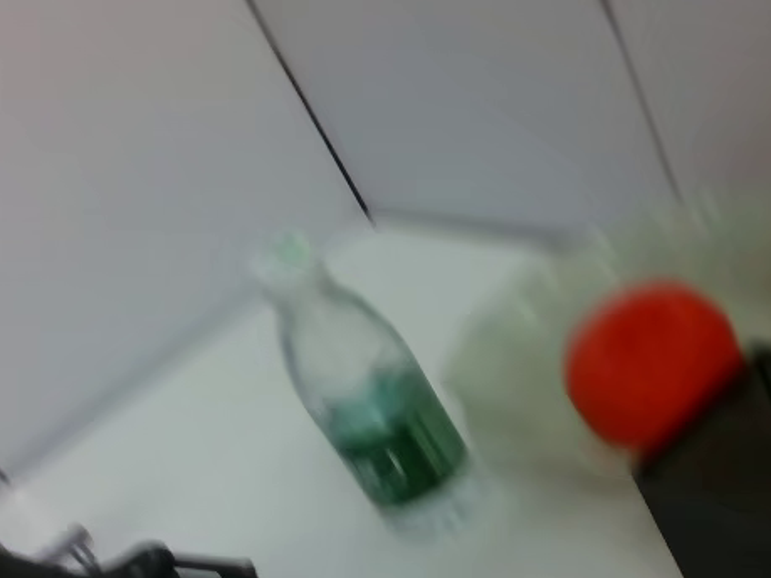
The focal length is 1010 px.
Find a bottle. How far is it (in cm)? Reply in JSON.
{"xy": [356, 377], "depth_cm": 47.8}
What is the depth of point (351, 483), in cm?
62.8
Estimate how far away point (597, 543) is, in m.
0.48
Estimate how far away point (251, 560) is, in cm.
61.3
